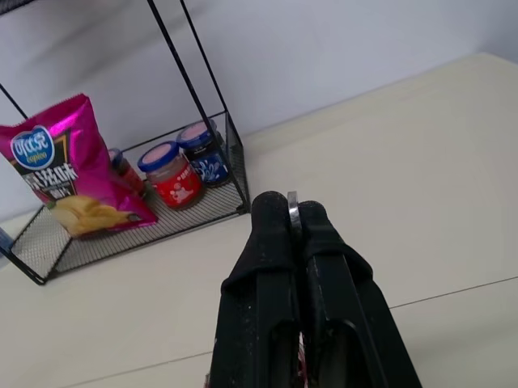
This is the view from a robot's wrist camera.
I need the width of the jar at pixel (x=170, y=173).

5.6 centimeters

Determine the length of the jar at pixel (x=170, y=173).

9.3 centimeters

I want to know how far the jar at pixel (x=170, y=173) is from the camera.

41.2 centimeters

